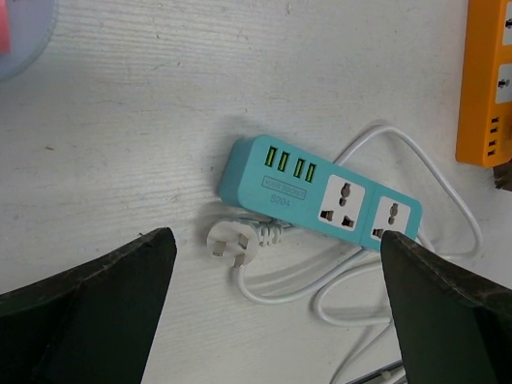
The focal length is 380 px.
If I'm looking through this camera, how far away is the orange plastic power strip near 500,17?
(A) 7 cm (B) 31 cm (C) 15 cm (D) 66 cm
(B) 31 cm
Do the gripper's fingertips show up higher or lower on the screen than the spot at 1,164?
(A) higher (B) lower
(B) lower
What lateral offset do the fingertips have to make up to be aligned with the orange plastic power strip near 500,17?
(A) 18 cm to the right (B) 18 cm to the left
(A) 18 cm to the right
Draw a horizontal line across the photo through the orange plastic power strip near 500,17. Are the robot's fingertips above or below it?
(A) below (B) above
(A) below
